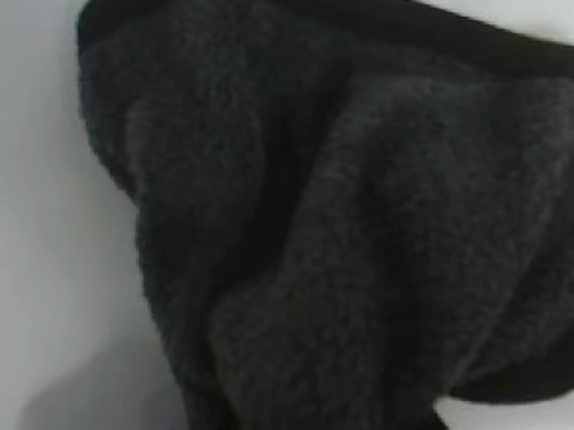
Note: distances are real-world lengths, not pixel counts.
Q: need distance the spot at pixel (25, 220) to the spot at pixel (144, 331)
A: 2.8cm
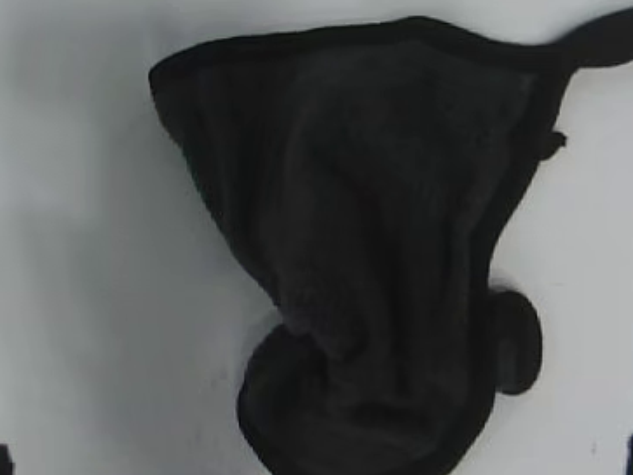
Q: need distance the spot at pixel (54, 353) to the spot at pixel (532, 168)
A: 16.5cm
